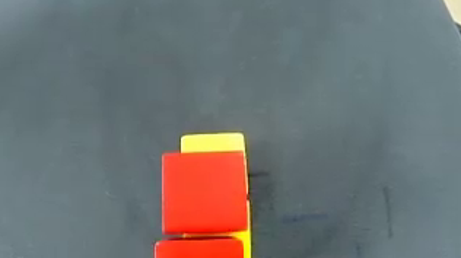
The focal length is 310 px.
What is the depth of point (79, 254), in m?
0.217
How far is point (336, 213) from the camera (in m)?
0.224
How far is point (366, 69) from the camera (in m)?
0.257
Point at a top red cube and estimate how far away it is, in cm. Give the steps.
Pixel: (204, 184)
Endpoints: (162, 193), (245, 193)
Size in the image = 245 − 162 = 83 px
Real size ≈ 3.0 cm
Depth = focal length × real size / size in the image = 310 × 3.0 / 83 = 11.2 cm
